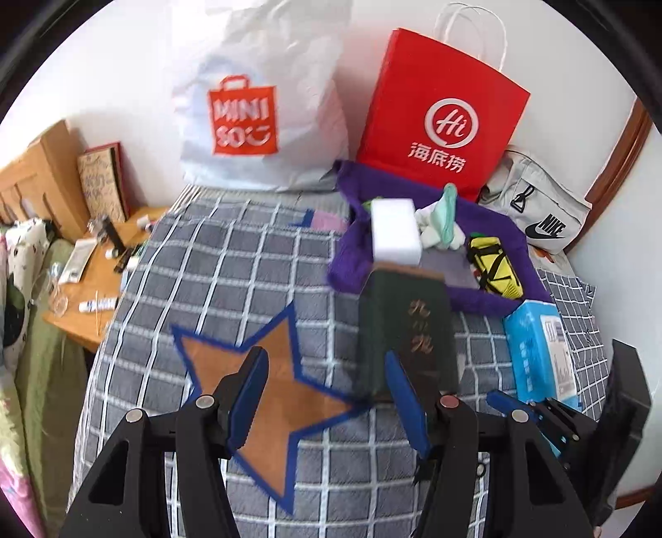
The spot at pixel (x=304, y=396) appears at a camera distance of 21.1 centimeters.
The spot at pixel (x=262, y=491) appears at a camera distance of 15.6 centimeters.
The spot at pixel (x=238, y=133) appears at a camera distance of 24.2 centimeters.
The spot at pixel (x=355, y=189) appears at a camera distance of 32.8 centimeters.
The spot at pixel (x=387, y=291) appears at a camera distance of 21.3 centimeters.
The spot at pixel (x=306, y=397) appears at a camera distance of 21.0 centimeters.
